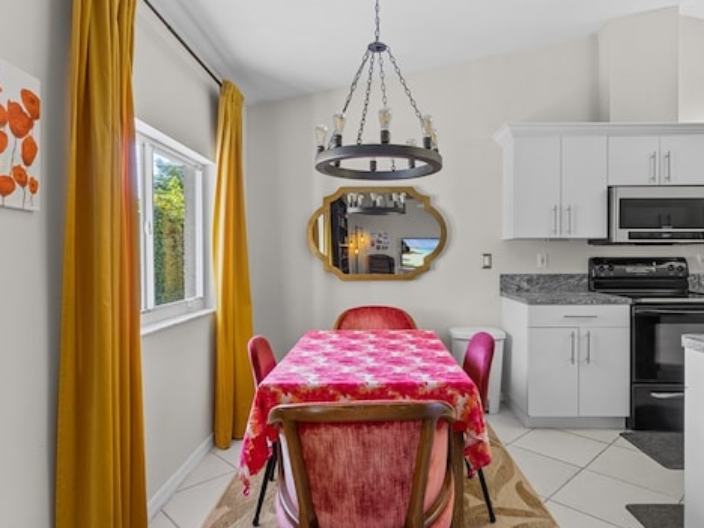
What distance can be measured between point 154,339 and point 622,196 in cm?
331

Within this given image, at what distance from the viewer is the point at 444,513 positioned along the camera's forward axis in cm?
145

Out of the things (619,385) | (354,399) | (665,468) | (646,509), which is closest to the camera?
(354,399)

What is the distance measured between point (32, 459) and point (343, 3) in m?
2.61

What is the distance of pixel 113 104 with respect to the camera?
5.65ft

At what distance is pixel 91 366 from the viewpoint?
63.3 inches

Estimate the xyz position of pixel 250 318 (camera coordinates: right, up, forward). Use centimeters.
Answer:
(-74, -40, 344)

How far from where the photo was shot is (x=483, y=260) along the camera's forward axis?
3.88m

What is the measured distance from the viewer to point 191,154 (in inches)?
116

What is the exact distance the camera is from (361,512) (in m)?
1.28

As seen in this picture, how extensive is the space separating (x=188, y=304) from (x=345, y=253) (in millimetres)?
1376

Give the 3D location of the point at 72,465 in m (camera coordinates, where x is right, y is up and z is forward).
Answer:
(-0.95, -0.69, 1.59)

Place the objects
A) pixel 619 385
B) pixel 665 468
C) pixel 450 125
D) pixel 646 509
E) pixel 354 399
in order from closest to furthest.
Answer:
1. pixel 354 399
2. pixel 646 509
3. pixel 665 468
4. pixel 619 385
5. pixel 450 125

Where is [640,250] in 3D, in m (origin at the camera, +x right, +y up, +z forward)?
(2.40, 0.11, 3.78)

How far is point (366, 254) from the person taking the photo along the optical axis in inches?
155

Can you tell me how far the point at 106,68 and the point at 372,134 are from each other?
2541mm

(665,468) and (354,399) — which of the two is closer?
(354,399)

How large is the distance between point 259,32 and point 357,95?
4.14ft

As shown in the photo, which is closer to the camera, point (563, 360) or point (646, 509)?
point (646, 509)

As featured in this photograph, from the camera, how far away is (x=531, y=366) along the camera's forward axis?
10.8 ft

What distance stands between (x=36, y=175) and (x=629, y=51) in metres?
4.02

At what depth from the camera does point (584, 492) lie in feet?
7.78

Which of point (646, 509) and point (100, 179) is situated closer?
point (100, 179)
